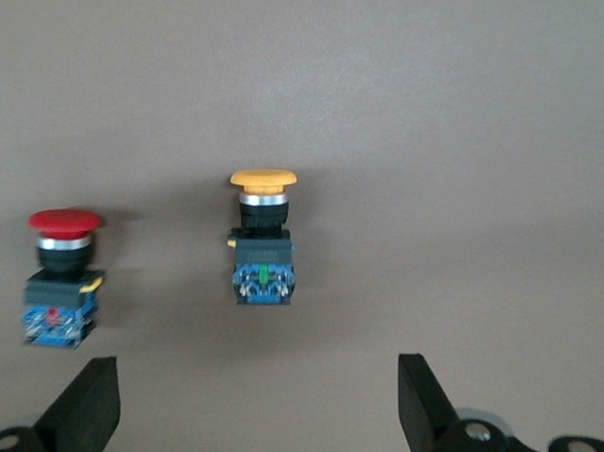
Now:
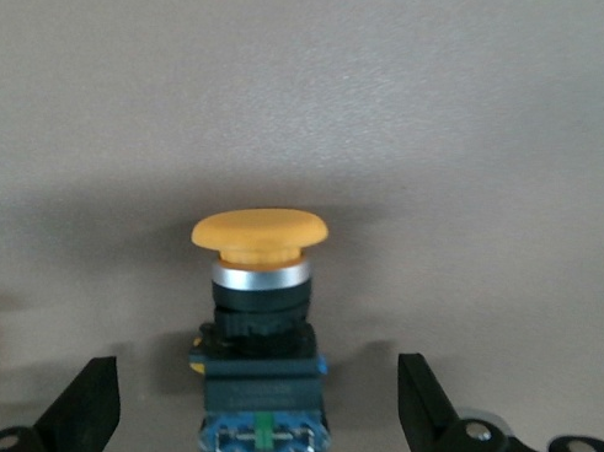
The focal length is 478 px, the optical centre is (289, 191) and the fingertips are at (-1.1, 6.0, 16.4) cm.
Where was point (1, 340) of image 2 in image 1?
[126, 235]
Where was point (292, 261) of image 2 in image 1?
[279, 192]
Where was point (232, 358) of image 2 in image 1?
[249, 238]
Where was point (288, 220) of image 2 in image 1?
[278, 172]
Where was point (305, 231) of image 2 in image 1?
[285, 177]
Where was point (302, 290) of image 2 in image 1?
[283, 207]
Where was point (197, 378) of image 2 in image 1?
[231, 252]
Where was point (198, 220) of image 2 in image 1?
[232, 172]
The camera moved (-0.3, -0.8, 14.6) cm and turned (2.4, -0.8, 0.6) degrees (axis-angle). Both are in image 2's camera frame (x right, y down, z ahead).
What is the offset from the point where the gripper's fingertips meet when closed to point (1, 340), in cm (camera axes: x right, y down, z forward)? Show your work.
Same point in image 1: (126, 235)
Lens distortion: small
With the camera's turn undone = (126, 235) rotated by (-2.4, 0.8, -0.6) degrees = (133, 257)
Parallax in x = 133 - 1 = 132 px
Pixels from centre = 133 - 289 = -156 px
Depth = (focal length * move right - pixels from centre * move ahead) / parallax = (478 * (-0.3) - (-156) * 14.6) / 132 = (-143.4 - (-2277.6)) / 132 = 2134.2 / 132 = 16.2 cm
Right of the camera ~ -9.9 cm
Down from the camera ~ 5.2 cm
Offset = (right, down, depth) - fingertips = (-9.9, 5.2, 16.2) - (-1.1, 6.0, 16.4) = (-8.8, -0.8, -0.2) cm
Is that point where the fingertips would close? no
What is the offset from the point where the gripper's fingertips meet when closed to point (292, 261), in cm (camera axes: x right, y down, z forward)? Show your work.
Same point in image 1: (279, 192)
Lens distortion: small
With the camera's turn undone = (279, 192) rotated by (-2.4, 0.8, -0.6) degrees = (286, 212)
Parallax in y = 212 - 261 = -49 px
Pixels from centre = 212 - 191 = 21 px
Depth = (focal length * move down - pixels from centre * move ahead) / parallax = (478 * (-0.8) - 21 * 14.6) / (-49) = (-382.4 - 306.6) / (-49) = -689 / (-49) = 14.1 cm
Right of the camera = (x - centre x) * depth / focal length = (292 - 289) * 14.1 / 478 = 0.1 cm
Down from the camera = (y - centre y) * depth / focal length = (261 - 191) * 14.1 / 478 = 2.1 cm
Offset = (right, down, depth) - fingertips = (0.1, 2.1, 14.1) - (-1.1, 6.0, 16.4) = (1.2, -3.9, -2.3) cm
Is that point where the fingertips would close? no
